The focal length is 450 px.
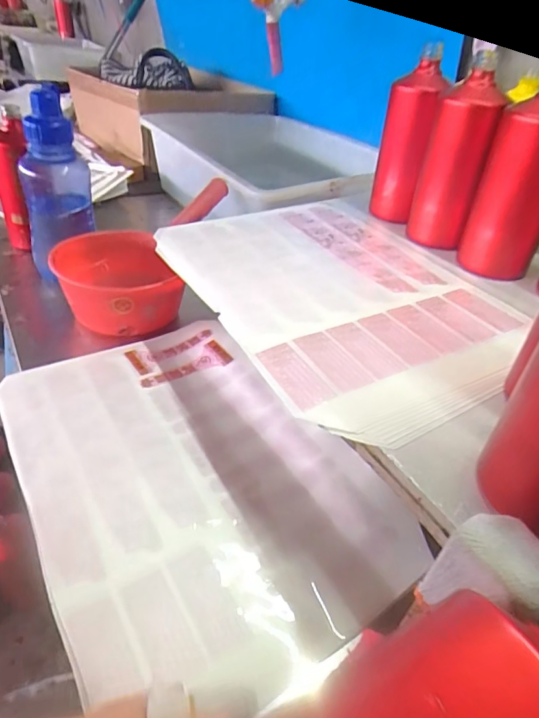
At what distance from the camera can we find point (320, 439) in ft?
1.455

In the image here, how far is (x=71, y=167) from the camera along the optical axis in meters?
0.585

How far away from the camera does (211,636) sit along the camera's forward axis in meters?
0.312

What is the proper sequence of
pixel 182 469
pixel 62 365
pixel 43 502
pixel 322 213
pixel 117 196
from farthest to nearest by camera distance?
pixel 117 196, pixel 322 213, pixel 62 365, pixel 182 469, pixel 43 502

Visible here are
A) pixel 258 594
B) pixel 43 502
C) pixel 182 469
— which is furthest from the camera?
pixel 182 469

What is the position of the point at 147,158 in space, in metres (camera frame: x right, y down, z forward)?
(-0.297, -0.489, 1.099)

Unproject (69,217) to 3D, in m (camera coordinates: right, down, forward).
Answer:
(-0.278, -0.196, 0.625)

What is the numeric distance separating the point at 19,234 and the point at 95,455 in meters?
0.498

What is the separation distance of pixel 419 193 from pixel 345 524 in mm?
421

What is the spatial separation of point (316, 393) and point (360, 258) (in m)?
0.263

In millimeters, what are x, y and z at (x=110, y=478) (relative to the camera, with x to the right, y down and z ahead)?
(-142, 106, 400)

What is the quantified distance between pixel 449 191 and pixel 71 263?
50.3 centimetres

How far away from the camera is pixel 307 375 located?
0.372m

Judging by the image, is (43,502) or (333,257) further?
(333,257)

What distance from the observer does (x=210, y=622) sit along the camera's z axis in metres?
0.319

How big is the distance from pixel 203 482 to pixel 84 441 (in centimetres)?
12.2

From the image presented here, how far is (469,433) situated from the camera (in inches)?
13.04

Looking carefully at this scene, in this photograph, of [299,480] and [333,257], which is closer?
[299,480]

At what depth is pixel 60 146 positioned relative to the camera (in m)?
0.572

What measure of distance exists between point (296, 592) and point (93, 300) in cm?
38.7

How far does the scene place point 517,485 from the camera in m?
0.263

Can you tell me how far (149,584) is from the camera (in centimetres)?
33.3

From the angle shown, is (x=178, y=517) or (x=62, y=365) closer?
(x=178, y=517)
